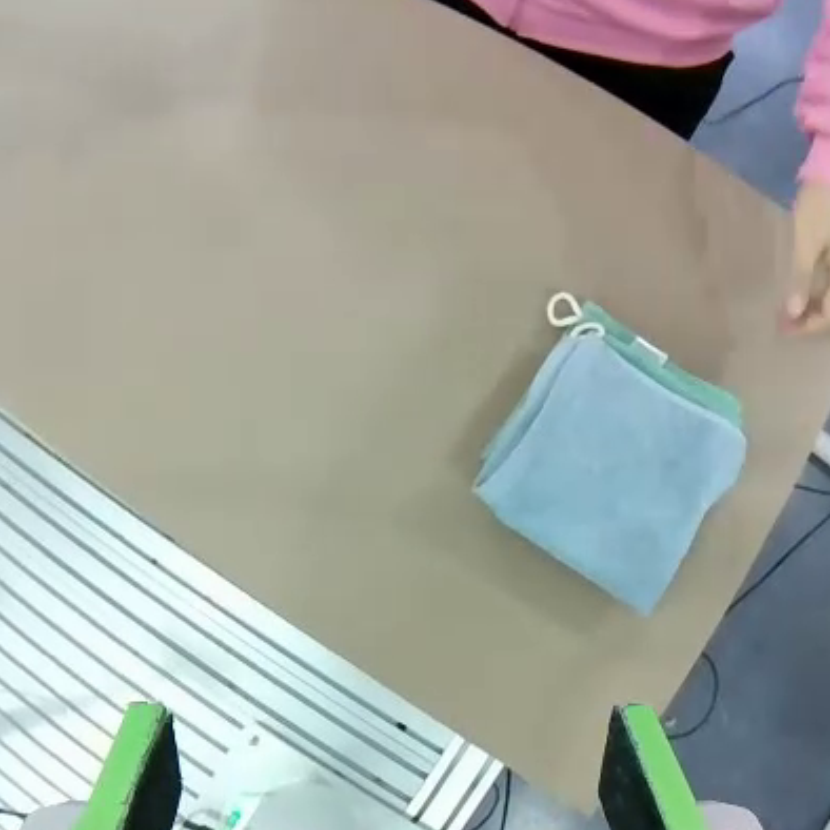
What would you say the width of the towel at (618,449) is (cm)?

17.2 cm.

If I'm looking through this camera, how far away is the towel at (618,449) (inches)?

23.3 in.

